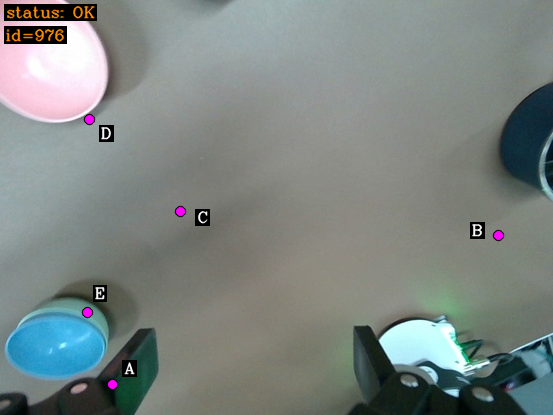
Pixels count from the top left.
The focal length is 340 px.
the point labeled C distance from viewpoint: 51.1 cm
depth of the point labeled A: 11.2 cm
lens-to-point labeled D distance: 43.7 cm
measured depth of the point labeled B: 59.5 cm
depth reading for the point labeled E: 53.6 cm
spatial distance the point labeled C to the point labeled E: 22.9 cm
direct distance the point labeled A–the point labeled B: 66.0 cm
